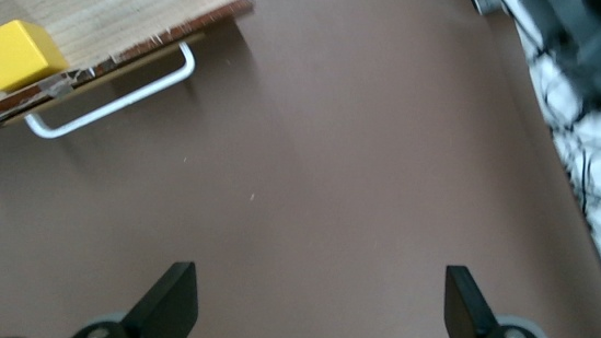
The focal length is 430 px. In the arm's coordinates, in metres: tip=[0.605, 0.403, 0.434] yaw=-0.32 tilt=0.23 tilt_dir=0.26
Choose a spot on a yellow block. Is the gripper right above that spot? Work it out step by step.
Yellow block: pixel (30, 57)
Where the gripper would land: (282, 167)
Gap right in the picture ≈ -0.229 m
Gap up in the picture ≈ 0.122 m
Picture right, in the arm's axes = (cos(yaw), sin(yaw)) = (cos(-0.32), sin(-0.32)) = (0.949, -0.315)
Picture up, in the arm's axes = (-sin(yaw), cos(yaw)) = (0.315, 0.949)
Move = gap right · picture right + gap up · picture up = -0.229 · (0.949, -0.315) + 0.122 · (0.315, 0.949) = (-0.179, 0.188) m
Goal = tip + move = (0.605, 0.403) + (-0.179, 0.188) = (0.426, 0.591) m
Length of the move = √((-0.179)² + 0.188²) = 0.260 m
Lined up (within 0.02 m)? 0.260 ≥ 0.02, so no
